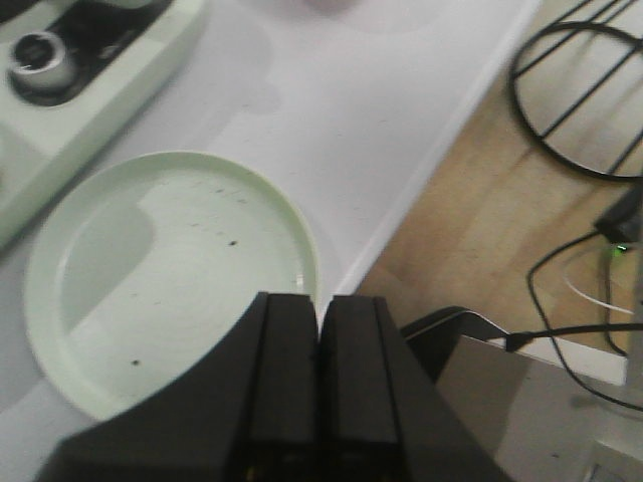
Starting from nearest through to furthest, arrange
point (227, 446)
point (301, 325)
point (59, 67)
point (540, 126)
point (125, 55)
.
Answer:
point (227, 446) < point (301, 325) < point (59, 67) < point (125, 55) < point (540, 126)

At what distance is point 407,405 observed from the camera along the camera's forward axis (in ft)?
0.25

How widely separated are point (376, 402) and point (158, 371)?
0.27 m

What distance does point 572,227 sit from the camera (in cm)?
122.0

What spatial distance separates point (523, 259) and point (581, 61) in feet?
2.02

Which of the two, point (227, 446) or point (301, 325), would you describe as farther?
point (301, 325)

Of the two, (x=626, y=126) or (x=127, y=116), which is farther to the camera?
(x=626, y=126)

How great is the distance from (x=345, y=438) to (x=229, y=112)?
340 millimetres

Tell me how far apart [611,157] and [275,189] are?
123.4 cm

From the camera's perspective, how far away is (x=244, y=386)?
7.7 cm

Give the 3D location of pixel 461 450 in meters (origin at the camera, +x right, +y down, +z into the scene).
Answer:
(0.019, 0.032, 0.069)

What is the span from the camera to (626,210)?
1.23 m

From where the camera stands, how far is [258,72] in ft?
1.30

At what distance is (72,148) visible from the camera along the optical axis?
30.9cm

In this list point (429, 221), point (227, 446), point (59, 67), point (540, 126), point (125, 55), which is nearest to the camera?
point (227, 446)

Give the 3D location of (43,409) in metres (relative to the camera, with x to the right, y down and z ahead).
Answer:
(-0.172, 0.118, 0.307)

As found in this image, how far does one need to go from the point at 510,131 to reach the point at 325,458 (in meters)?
1.35

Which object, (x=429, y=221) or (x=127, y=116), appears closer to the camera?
(x=127, y=116)

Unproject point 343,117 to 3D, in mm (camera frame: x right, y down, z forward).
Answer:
(16, -79, 387)

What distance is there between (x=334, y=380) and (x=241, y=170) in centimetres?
27.5

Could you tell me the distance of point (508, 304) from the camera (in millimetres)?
1147

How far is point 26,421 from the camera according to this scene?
30.4 centimetres

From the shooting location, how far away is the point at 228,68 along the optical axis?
39.6cm
